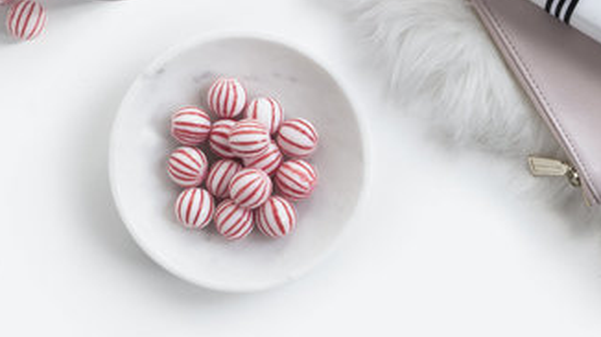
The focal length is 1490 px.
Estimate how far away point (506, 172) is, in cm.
88.3
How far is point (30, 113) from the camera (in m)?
0.873
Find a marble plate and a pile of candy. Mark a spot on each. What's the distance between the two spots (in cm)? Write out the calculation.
Marble plate: pixel (157, 144), depth ≈ 85.9 cm
Pile of candy: pixel (240, 162), depth ≈ 84.4 cm
Gap across the image ≈ 4.9 cm
Depth gap = 85.9 - 84.4 = 1.5 cm
Total distance = √(gap across the image² + depth gap²) = √(4.9² + 1.5²) = 5.1 cm
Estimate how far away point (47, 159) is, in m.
0.874
